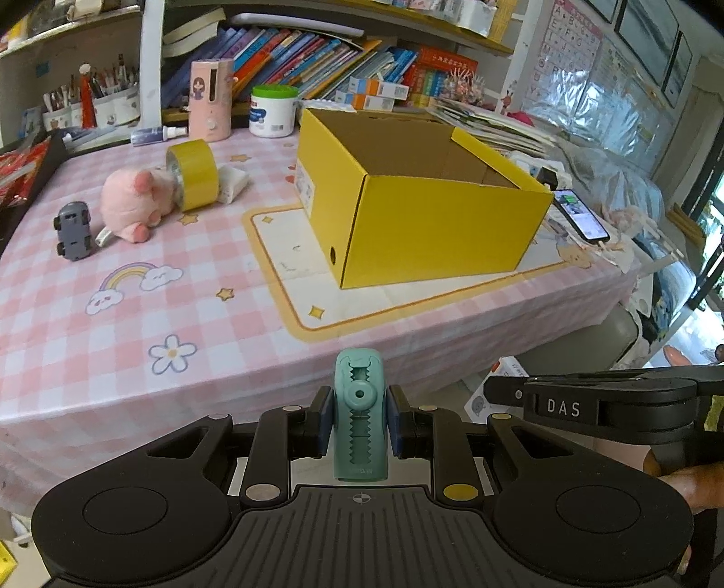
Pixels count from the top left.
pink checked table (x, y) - (135, 325)
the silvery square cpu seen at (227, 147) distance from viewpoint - Not in this picture
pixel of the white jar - (273, 111)
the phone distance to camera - 597 mm
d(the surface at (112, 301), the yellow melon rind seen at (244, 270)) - No yellow melon rind in view
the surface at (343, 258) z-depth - 304 mm
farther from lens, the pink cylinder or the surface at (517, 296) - The pink cylinder
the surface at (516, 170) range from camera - 375 mm
